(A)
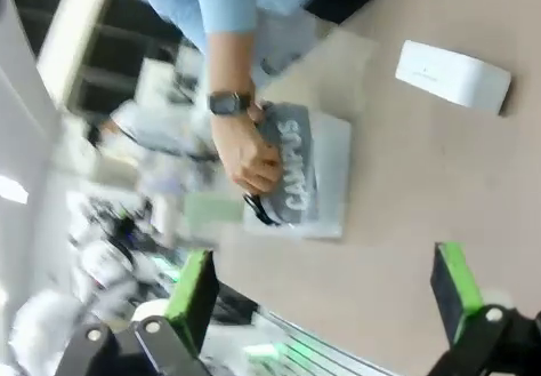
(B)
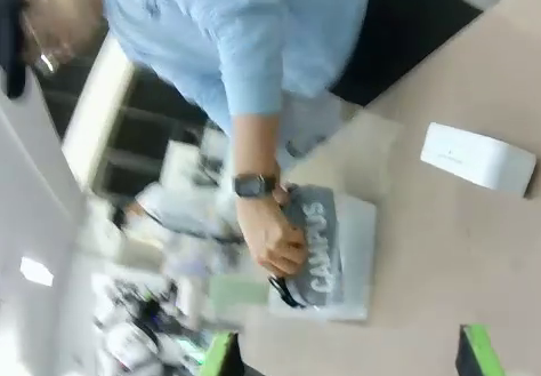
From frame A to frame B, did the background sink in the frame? Yes.
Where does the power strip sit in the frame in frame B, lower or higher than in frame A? Lower.
